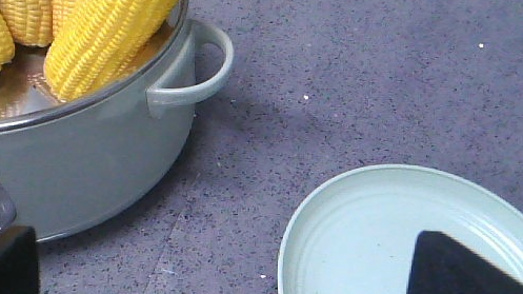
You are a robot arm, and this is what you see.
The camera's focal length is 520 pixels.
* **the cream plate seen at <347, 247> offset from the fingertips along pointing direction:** 0.220 meters.
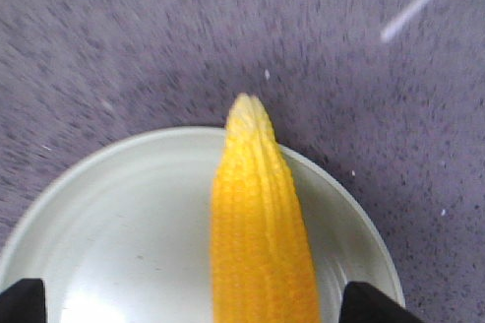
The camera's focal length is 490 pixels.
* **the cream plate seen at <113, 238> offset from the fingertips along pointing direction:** 0.123 meters.
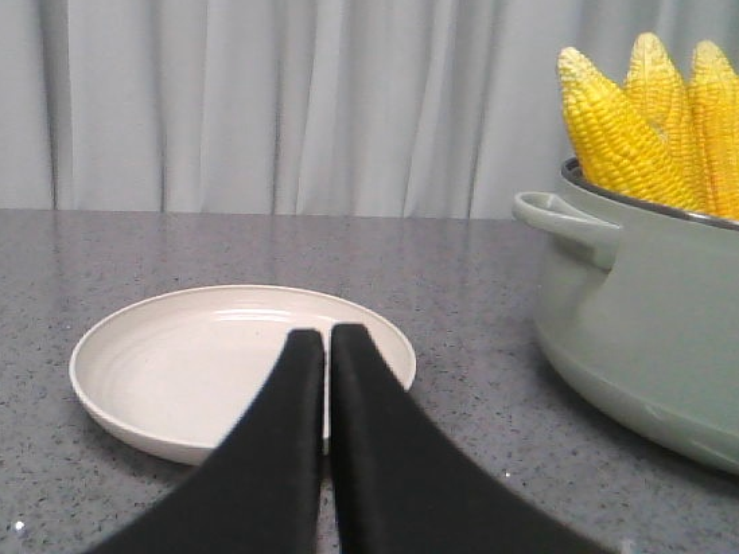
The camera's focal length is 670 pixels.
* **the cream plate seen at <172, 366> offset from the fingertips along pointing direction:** 0.247 meters.
